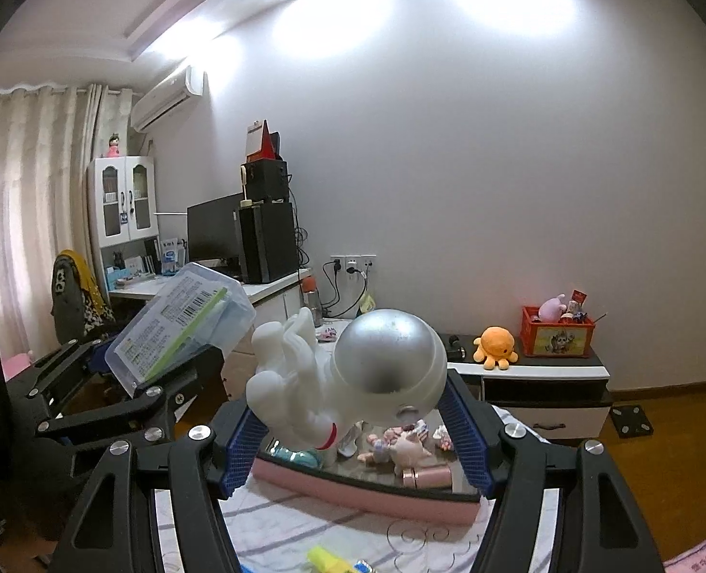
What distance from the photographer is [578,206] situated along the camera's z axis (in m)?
1.02

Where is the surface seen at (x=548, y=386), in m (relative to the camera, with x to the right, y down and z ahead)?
(0.758, 0.379, 0.922)

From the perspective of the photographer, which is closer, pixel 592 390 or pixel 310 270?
pixel 592 390

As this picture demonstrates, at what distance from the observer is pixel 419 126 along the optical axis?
1.20 metres

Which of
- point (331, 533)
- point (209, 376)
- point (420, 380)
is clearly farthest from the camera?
point (331, 533)

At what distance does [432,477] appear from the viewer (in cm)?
25.1

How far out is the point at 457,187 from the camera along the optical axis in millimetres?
1219

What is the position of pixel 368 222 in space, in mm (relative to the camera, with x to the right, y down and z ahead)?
(75, -311, 1410)

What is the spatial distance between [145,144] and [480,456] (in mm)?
2944

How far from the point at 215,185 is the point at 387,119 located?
45.50 inches

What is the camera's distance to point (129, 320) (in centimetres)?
152.1

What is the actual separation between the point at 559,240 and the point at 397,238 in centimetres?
77.6

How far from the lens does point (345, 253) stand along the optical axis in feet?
4.91

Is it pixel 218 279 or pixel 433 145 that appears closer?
pixel 218 279

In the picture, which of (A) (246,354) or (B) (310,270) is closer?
(A) (246,354)

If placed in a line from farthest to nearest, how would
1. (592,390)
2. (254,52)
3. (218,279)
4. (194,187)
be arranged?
(194,187), (254,52), (592,390), (218,279)

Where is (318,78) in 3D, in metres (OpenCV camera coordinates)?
(-0.184, -1.115, 1.297)

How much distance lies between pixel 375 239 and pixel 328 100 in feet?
2.57

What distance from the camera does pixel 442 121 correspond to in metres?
1.16

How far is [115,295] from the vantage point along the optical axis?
5.185 ft

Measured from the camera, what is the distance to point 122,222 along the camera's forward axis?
1722 mm

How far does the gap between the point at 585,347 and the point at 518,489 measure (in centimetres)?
133.7

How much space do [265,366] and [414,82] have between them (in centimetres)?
148.3
